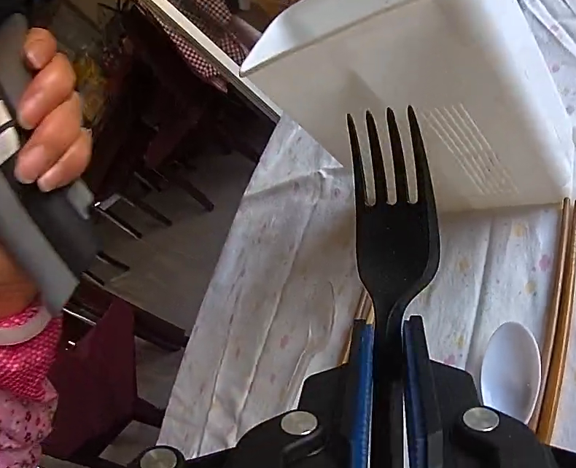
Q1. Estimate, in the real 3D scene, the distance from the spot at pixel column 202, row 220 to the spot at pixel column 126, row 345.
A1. 108 cm

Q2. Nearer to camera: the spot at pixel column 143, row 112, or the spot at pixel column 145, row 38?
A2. the spot at pixel column 145, row 38

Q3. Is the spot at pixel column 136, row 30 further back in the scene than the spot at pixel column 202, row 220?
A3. no

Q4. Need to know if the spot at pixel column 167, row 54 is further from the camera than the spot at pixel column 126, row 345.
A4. yes

